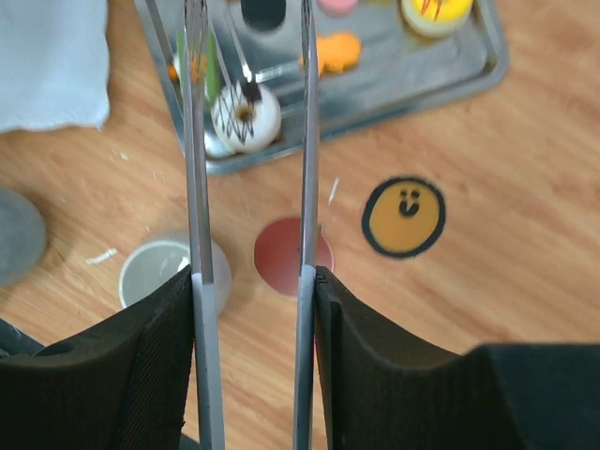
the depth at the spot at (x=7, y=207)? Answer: 0.340 m
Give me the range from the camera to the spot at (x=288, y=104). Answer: 0.419 m
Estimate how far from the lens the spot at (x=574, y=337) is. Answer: 0.434 m
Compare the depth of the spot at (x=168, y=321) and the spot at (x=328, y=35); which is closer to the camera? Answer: the spot at (x=168, y=321)
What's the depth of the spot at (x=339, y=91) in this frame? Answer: 0.422 m
